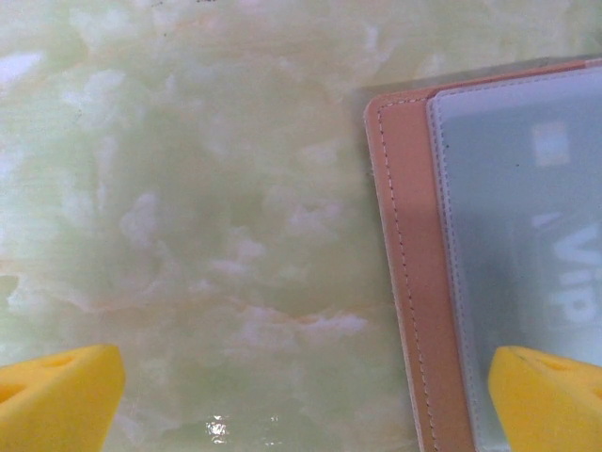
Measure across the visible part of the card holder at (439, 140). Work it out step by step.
Actual size ≈ 5.2 cm
Opposite edges: (392, 280), (595, 246)
Size in the image = sqrt((595 - 392)^2 + (280 - 246)^2) = 206 px
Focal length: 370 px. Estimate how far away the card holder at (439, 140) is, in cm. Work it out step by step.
Depth = focal length * actual size / size in the image = 370 * 5.2 / 206 = 9.3 cm
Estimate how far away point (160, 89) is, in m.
0.108
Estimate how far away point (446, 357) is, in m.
0.099
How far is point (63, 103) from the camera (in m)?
0.109
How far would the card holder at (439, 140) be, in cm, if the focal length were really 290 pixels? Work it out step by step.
Depth = focal length * actual size / size in the image = 290 * 5.2 / 206 = 7.3 cm
